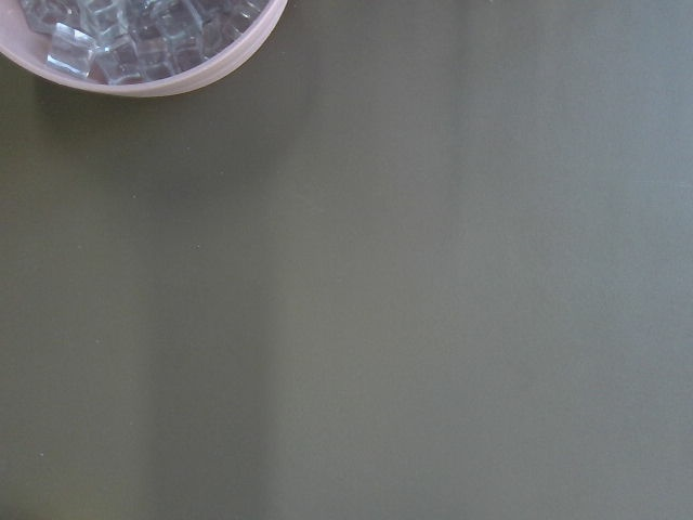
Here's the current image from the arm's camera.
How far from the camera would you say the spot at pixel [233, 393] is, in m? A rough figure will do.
about 0.36 meters
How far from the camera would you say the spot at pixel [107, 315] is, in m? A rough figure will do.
about 0.36 meters
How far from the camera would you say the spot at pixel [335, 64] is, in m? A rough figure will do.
about 0.35 meters
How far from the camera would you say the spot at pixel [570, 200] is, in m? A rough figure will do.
about 0.35 meters
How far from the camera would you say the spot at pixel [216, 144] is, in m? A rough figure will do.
about 0.35 meters
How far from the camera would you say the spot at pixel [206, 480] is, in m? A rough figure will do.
about 0.36 meters
